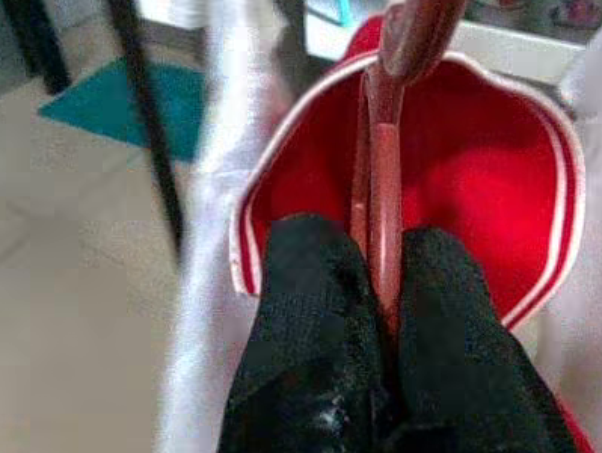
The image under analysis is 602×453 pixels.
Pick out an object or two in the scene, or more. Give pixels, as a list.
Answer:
- red hanger (418, 32)

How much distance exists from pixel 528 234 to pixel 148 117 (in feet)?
1.528

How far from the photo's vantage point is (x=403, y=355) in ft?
0.225

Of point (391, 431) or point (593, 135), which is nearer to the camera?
point (391, 431)

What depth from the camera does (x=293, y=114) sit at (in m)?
0.134

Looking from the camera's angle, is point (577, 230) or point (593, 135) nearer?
point (577, 230)

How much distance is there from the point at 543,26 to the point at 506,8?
7.3 cm

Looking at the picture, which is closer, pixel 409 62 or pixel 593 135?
pixel 409 62

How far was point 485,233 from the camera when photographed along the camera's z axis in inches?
6.09

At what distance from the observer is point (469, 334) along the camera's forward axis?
0.221 ft

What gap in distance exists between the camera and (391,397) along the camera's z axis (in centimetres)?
6.5

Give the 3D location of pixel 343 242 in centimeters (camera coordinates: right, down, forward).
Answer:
(0.5, 0.2, 8.0)

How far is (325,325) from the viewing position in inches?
2.59

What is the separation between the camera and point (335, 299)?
0.069m

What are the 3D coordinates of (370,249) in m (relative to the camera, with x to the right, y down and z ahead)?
(0.009, 0.003, 0.084)

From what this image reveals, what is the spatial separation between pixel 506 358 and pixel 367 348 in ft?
0.049

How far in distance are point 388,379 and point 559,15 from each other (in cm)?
93.5

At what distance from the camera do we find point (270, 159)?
138mm
